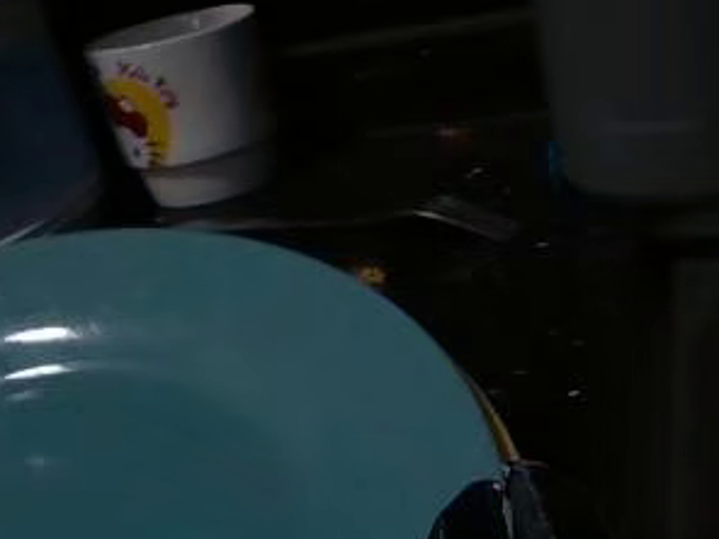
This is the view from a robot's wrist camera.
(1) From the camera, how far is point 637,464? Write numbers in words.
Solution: twenty-four centimetres
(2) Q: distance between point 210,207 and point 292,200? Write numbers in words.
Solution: five centimetres
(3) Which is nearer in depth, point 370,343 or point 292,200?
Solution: point 370,343
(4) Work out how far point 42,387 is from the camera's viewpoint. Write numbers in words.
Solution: twenty-two centimetres
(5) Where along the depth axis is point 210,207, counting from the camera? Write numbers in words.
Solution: forty-nine centimetres
